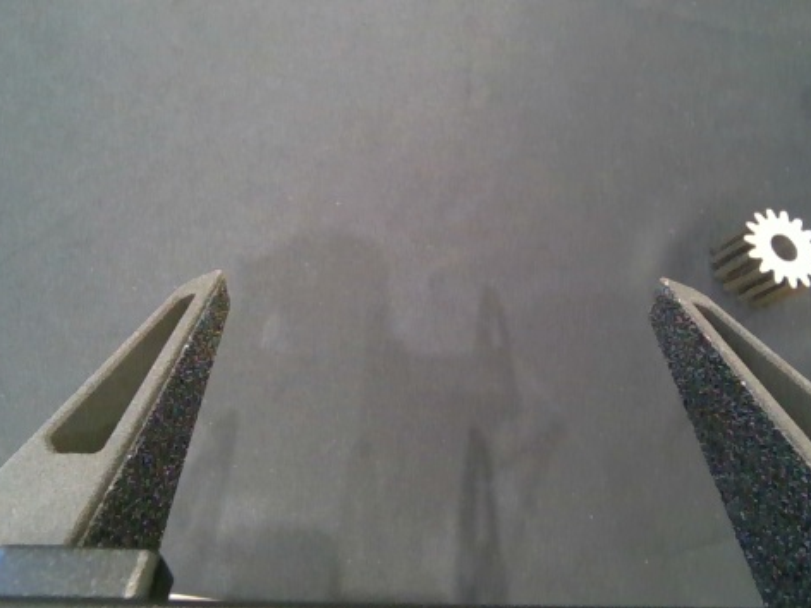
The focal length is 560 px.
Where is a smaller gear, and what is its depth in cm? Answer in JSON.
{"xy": [765, 263], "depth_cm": 26.2}
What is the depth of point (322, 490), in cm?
21.4
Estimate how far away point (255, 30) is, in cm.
28.6
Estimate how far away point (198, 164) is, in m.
0.253
